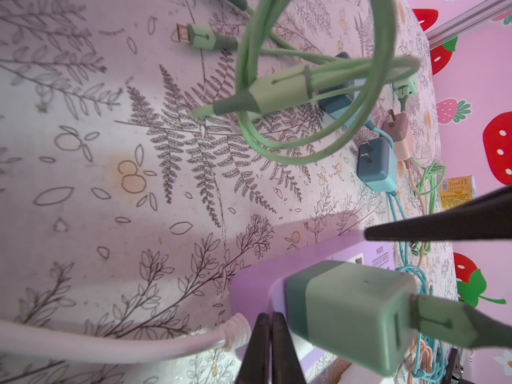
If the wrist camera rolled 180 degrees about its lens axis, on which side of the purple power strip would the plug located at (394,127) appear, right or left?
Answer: left
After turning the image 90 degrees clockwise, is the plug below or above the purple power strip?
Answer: below
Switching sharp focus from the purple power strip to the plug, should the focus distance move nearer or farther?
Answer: farther
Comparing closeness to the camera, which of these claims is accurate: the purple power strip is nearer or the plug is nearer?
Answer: the purple power strip is nearer
